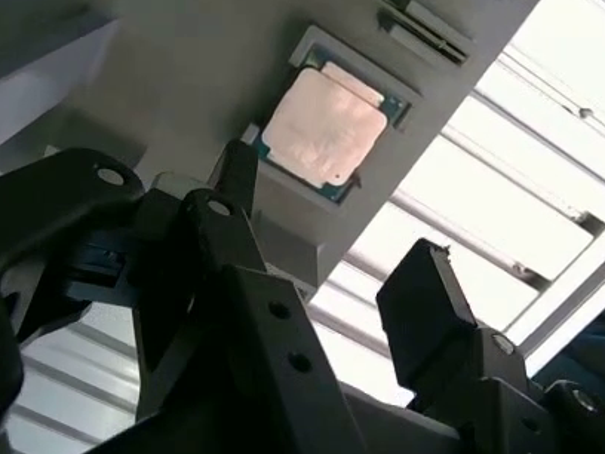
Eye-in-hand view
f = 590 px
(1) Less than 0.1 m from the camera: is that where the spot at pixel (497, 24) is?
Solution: no
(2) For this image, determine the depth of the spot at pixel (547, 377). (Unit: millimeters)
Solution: Its depth is about 1345 mm.
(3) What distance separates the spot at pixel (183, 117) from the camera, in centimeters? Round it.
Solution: The depth is 26 cm.
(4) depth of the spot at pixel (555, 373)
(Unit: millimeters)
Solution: Maybe 1338 mm.
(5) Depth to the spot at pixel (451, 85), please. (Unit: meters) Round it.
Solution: I'd estimate 0.26 m.
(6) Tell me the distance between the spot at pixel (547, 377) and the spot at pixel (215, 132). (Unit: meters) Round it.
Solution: Approximately 1.30 m.
